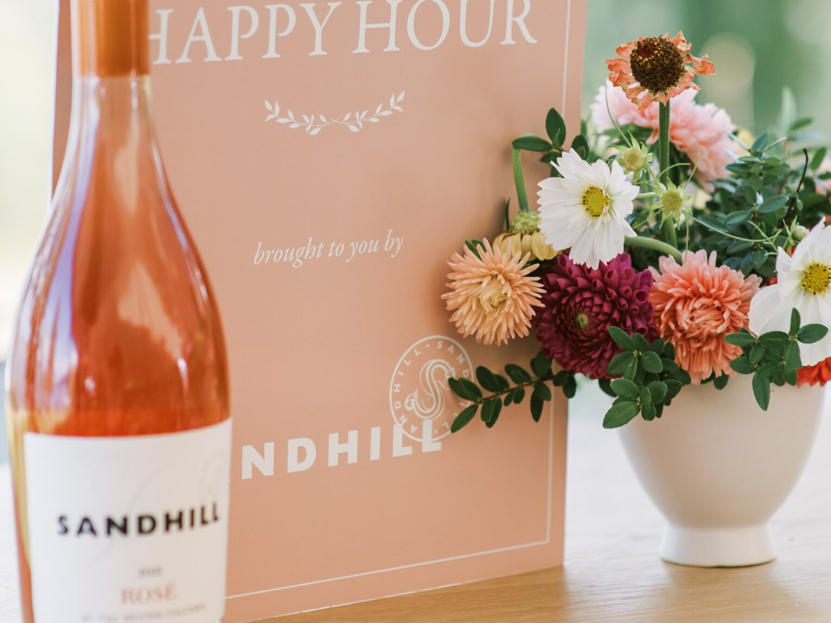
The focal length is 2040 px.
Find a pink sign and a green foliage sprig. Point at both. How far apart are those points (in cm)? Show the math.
Pink sign: pixel (352, 141), depth ~ 89.8 cm
Green foliage sprig: pixel (511, 390), depth ~ 92.7 cm
Difference across the image ~ 13.5 cm
Depth difference = 92.7 - 89.8 = 2.9 cm
Straight-line distance = sqrt(difference across the image**2 + depth difference**2) = sqrt(13.5**2 + 2.9**2) = 13.8 cm
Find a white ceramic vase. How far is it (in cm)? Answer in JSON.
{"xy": [724, 468], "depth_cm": 91.8}
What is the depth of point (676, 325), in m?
0.891
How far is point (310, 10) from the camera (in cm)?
88.7
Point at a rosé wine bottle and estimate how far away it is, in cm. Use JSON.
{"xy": [118, 382], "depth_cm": 77.8}
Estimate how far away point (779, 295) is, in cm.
88.8
